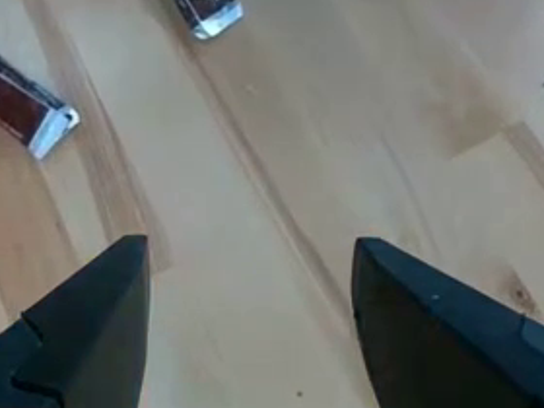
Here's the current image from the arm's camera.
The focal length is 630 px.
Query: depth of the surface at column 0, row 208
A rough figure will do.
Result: 31 centimetres.
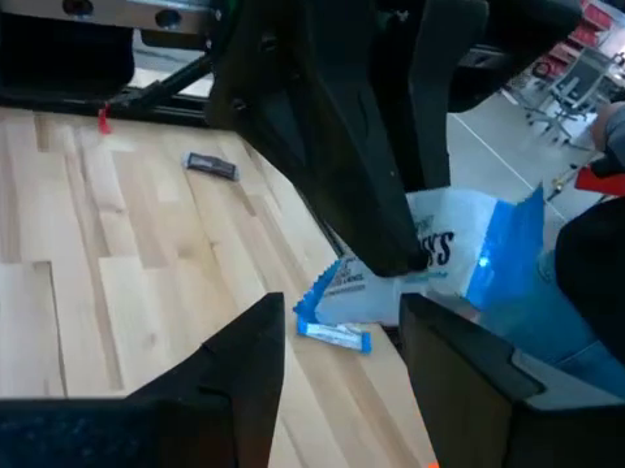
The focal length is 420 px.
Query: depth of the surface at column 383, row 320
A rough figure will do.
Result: 12 centimetres.
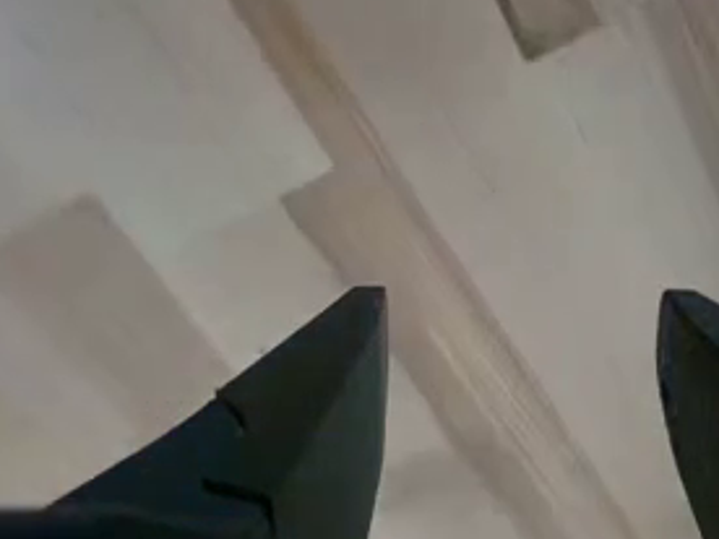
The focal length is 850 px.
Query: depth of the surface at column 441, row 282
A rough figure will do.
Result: 18 centimetres.
